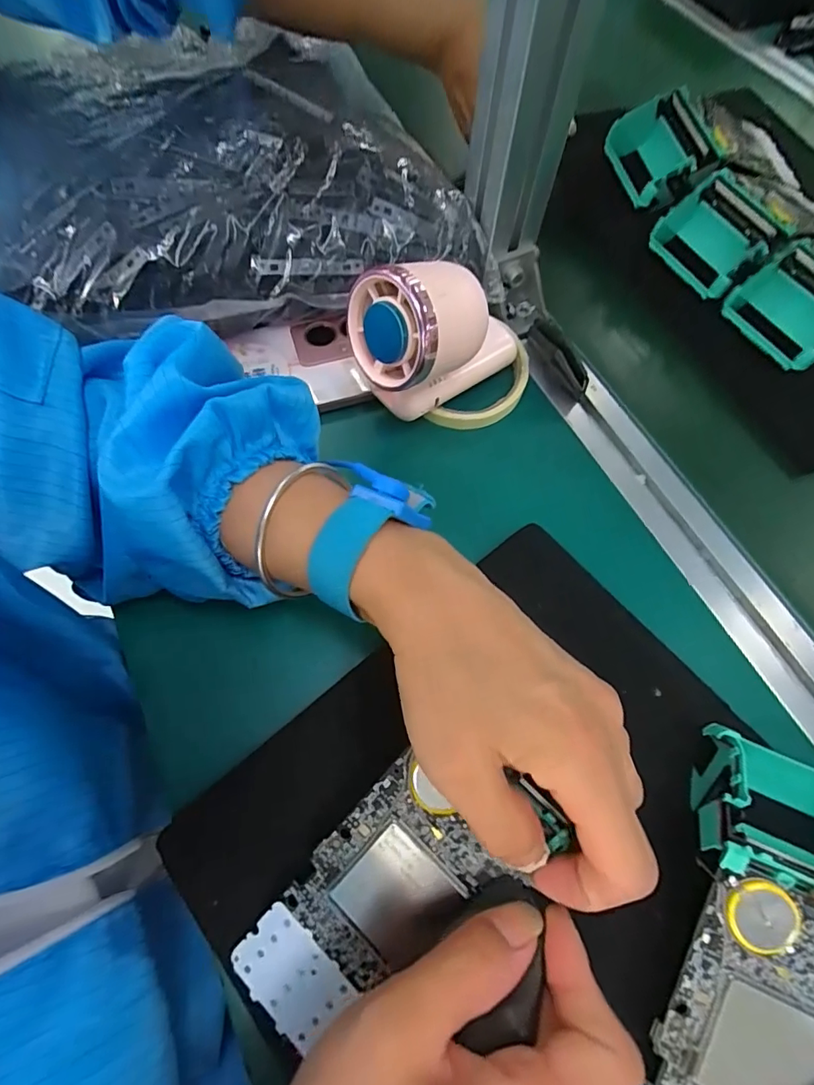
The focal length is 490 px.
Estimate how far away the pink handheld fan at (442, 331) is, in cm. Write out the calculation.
Edges: (375, 268), (452, 399)
Real size ≈ 8.9 cm
Size in pixels = √((452 - 375)² + (399 - 268)²) = 152 px
Depth = focal length · real size / size in pixels = 490 · 8.9 / 152 = 28.7 cm
